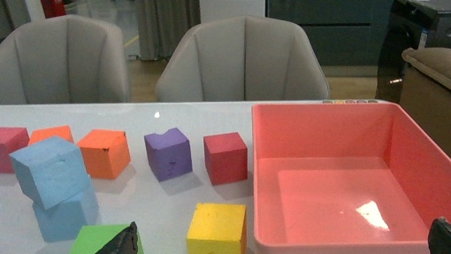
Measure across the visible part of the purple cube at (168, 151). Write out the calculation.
Actual span ≈ 7.2 cm
Edge pixels: (164, 134), (175, 176)
Apparent span = sqrt((175 - 164)^2 + (176 - 134)^2) = 43 px
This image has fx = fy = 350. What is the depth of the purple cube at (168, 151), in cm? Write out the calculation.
Depth = focal length * actual span / apparent span = 350 * 7.2 / 43 = 58.6 cm
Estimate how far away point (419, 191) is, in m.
0.498
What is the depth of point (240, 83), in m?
1.055
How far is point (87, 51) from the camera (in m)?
1.043
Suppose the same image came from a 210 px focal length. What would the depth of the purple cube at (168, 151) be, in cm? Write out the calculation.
Depth = focal length * actual span / apparent span = 210 * 7.2 / 43 = 35.2 cm
